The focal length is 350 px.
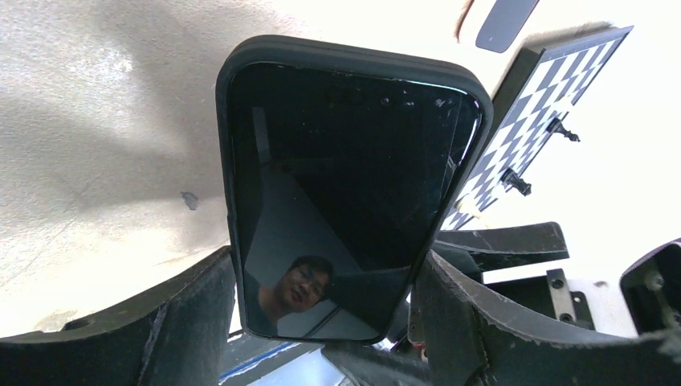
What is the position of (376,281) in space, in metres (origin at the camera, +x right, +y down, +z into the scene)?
(0.013, 0.036, 0.145)

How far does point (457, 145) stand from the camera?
10.2 cm

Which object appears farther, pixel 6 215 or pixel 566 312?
pixel 566 312

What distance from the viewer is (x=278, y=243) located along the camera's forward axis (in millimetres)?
129

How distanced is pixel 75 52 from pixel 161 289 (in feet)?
0.227

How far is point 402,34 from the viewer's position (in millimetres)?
182

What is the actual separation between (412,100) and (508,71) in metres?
0.276

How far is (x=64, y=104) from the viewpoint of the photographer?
3.93 inches

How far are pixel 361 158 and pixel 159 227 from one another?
0.348 feet

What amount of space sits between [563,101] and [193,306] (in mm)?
537

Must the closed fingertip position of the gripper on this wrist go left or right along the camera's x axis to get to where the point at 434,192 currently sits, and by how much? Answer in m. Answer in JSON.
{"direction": "right", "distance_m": 0.037}

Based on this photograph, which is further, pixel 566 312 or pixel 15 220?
pixel 566 312

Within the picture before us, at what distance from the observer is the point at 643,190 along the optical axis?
1.974ft

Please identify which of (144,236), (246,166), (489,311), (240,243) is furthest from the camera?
(144,236)

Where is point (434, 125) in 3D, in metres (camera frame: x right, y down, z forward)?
(0.025, -0.020, 0.098)

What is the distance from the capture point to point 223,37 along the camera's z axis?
0.119 m

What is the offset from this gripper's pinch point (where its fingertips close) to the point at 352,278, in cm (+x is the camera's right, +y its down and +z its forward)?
(1.1, 1.0, -0.4)

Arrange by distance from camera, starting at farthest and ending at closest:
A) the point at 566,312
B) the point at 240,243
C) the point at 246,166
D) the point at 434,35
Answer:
the point at 434,35
the point at 566,312
the point at 240,243
the point at 246,166

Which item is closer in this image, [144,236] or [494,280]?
[144,236]

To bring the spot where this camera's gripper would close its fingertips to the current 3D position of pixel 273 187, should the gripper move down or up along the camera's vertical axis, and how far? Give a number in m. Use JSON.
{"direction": "up", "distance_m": 0.027}

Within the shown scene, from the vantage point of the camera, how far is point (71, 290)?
145 millimetres

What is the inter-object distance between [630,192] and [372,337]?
2.186 ft

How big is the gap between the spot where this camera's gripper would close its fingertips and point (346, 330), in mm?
49

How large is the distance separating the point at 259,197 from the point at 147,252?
3.29 inches

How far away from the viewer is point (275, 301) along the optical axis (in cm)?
15.5

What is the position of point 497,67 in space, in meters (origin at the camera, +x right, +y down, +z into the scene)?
(0.131, -0.110, 0.296)

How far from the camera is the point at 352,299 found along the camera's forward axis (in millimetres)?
153
